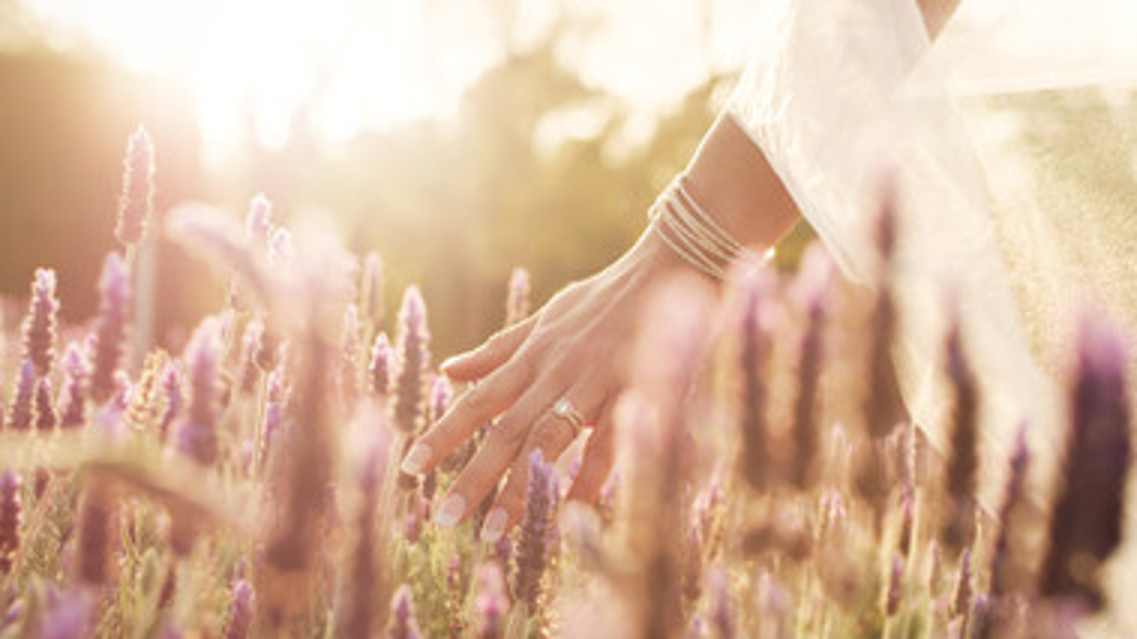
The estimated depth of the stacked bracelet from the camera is 37.8 inches.
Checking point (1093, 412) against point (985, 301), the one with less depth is point (1093, 412).
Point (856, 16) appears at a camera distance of 35.6 inches.
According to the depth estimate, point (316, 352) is 24.4 inches from the camera.
